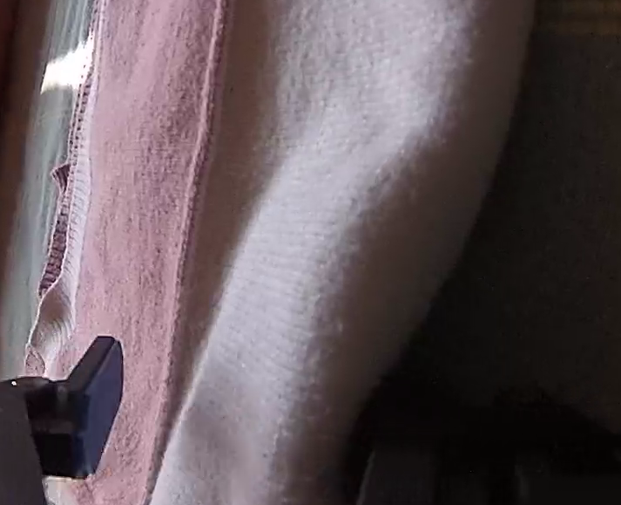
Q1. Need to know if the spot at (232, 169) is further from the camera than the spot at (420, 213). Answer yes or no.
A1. Yes

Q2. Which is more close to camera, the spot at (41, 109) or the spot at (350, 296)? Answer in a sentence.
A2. Measured from the camera, the closer of the spot at (41, 109) and the spot at (350, 296) is the spot at (350, 296).

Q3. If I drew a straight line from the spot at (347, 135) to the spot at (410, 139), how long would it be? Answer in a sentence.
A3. The spot at (410, 139) lies at a distance from the spot at (347, 135) of about 1.9 centimeters.

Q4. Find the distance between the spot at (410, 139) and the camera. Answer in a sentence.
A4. The spot at (410, 139) has a depth from the camera of 11.2 centimeters.

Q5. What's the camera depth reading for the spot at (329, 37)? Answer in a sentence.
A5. Measured from the camera, the spot at (329, 37) is 14.0 centimeters away.

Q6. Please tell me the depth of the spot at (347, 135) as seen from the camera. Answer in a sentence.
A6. Along the camera's viewing axis, the spot at (347, 135) is 12.8 centimeters out.

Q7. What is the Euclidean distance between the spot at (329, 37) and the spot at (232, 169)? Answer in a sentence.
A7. The 3D distance between the spot at (329, 37) and the spot at (232, 169) comes to 4.3 centimeters.

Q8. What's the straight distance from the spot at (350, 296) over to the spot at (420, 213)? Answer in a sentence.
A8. In the real scene, the spot at (350, 296) and the spot at (420, 213) are separated by 1.9 centimeters, point to point.

